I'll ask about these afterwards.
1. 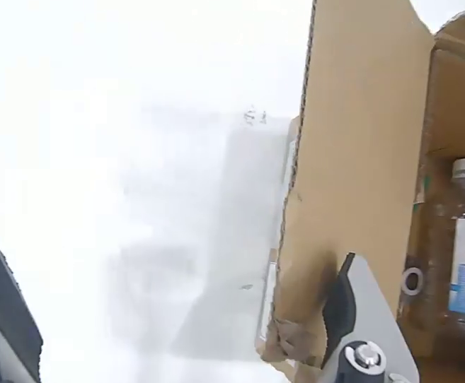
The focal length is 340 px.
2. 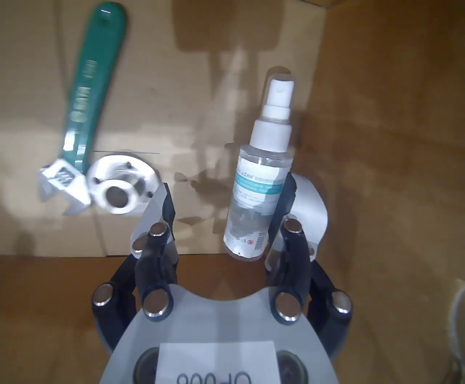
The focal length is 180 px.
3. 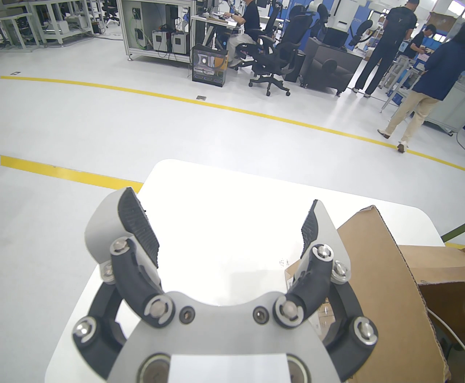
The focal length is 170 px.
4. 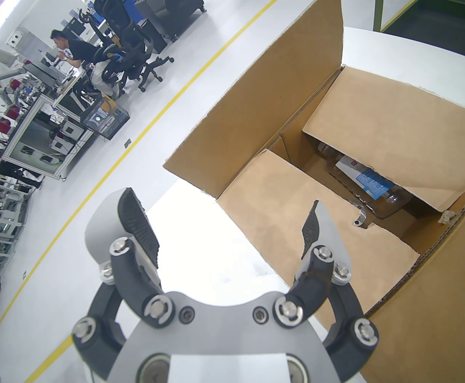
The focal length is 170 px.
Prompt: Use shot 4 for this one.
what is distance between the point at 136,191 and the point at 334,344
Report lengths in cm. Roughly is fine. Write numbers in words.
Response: One hundred eighty-eight centimetres.

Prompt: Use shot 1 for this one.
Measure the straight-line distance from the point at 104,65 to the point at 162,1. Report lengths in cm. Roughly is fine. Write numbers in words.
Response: Eight centimetres.

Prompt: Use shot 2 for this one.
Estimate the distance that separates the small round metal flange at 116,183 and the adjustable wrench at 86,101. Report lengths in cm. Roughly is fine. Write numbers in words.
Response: Six centimetres.

